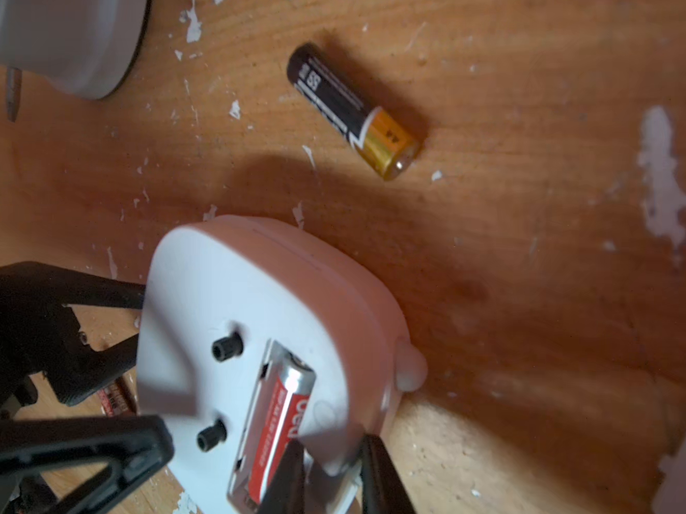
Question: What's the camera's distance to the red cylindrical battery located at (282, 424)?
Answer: 3.8 inches.

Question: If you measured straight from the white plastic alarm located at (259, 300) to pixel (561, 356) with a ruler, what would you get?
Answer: 3.2 inches.

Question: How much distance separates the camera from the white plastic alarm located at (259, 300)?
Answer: 3.9 inches.

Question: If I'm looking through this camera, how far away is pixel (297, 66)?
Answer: 4.3 inches.

